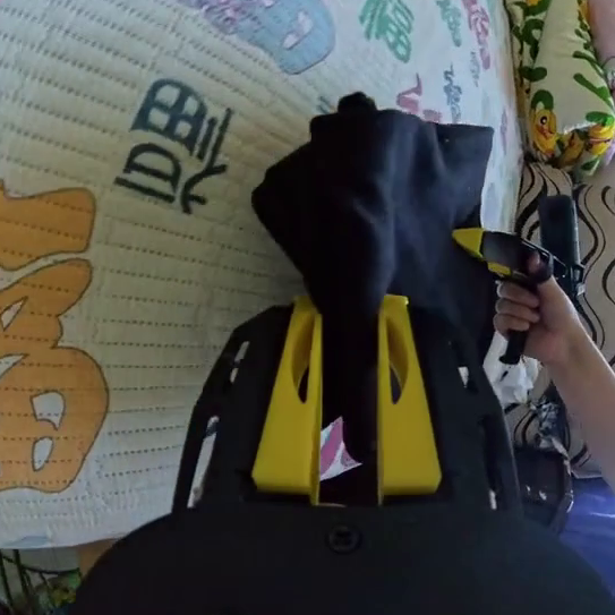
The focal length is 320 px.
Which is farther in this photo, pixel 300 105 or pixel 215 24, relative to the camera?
pixel 300 105

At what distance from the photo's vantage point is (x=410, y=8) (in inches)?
8.31

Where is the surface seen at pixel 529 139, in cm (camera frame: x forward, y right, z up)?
(69.8, 64.0, 49.2)

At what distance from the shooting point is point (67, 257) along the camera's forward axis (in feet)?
0.356

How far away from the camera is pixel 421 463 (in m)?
0.063

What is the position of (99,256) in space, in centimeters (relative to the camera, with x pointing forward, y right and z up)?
(11.7, -8.8, 2.0)

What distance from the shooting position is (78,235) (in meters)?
0.109

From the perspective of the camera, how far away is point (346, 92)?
0.610 ft

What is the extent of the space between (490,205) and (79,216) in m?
0.585

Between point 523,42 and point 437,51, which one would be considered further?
point 523,42

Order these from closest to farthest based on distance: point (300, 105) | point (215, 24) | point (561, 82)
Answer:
point (215, 24)
point (300, 105)
point (561, 82)

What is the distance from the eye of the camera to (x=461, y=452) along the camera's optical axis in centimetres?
6.3

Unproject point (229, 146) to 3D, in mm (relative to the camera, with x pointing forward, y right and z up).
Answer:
(144, -41, 79)

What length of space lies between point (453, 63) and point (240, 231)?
351 mm

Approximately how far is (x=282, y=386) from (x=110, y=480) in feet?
0.420

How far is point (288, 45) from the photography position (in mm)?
146

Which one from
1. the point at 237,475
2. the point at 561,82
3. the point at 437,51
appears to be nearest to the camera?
the point at 237,475

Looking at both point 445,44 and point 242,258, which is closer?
point 242,258

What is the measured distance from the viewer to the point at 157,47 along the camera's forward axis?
4.07 inches

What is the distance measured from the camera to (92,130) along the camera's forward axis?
10.0 centimetres

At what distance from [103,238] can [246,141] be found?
84 millimetres

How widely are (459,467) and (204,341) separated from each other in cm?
13.5

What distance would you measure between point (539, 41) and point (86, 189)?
1038mm
